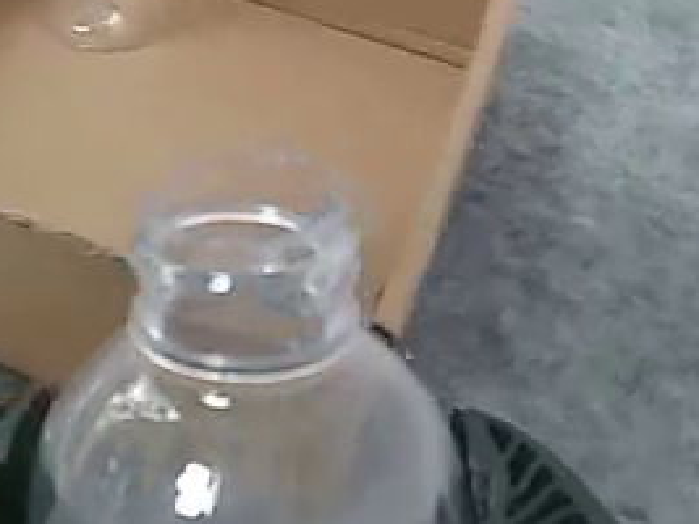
**Question:** Along the viewing direction, how far away is the spot at pixel (289, 106)?
**Answer:** 0.320 m.

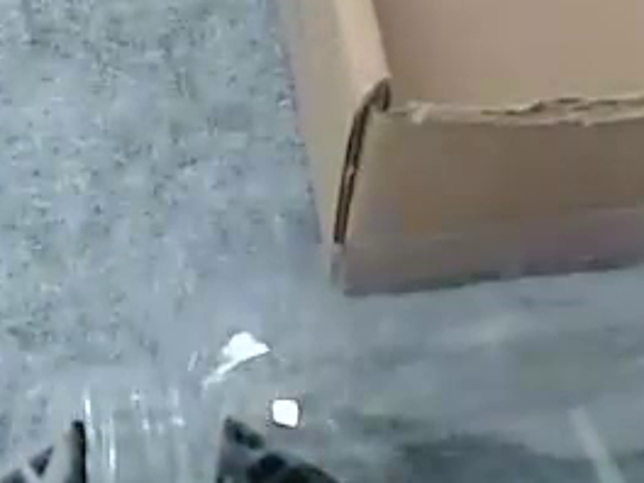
**Question:** Along the viewing direction, how far away is the bare bottle near (598, 359)?
**Answer:** 0.155 m.

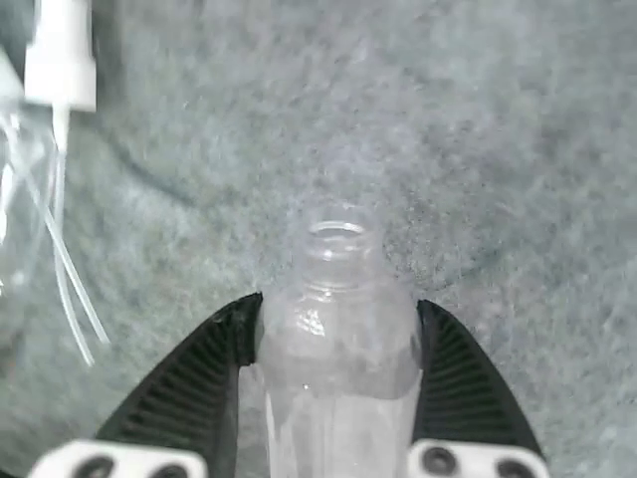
**Question:** Along the viewing direction, how far away is the spot at pixel (290, 119)?
**Answer:** 0.188 m.

